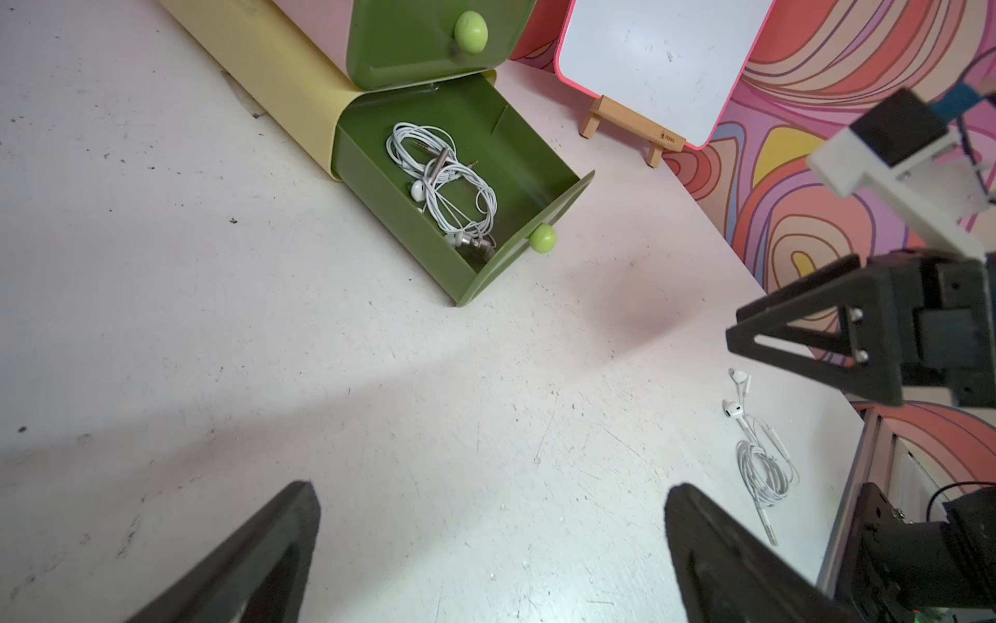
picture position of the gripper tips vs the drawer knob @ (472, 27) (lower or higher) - Lower.
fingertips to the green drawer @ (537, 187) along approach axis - 340 mm.
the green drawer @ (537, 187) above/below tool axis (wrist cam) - 23 mm up.
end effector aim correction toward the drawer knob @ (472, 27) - 19 mm to the left, then 139 mm up.
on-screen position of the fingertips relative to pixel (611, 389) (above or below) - Below.
